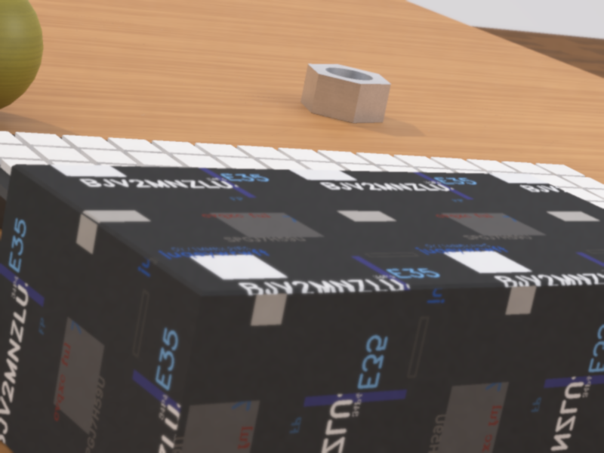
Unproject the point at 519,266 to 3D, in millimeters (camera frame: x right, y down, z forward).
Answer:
(53, 10, 429)

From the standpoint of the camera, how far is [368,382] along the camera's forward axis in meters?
0.398

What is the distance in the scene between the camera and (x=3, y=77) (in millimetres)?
725

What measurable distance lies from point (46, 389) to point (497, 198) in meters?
0.145

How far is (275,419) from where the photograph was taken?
386 mm

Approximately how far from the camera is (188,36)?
3.386 ft

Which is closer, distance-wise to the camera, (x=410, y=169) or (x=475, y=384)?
(x=475, y=384)

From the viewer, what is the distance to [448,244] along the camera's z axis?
43.5 centimetres

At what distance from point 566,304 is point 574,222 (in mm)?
61

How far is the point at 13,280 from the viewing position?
0.431 metres

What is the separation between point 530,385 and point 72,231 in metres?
0.116

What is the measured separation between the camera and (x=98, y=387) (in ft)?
1.304

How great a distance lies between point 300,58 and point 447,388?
0.637 m

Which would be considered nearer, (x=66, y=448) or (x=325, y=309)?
(x=325, y=309)

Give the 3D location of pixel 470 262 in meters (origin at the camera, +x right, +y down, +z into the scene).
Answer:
(0.040, 0.009, 0.424)

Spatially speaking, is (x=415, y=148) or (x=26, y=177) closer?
(x=26, y=177)

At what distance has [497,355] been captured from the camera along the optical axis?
419 mm

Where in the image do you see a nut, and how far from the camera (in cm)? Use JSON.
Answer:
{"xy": [345, 93], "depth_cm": 88.3}
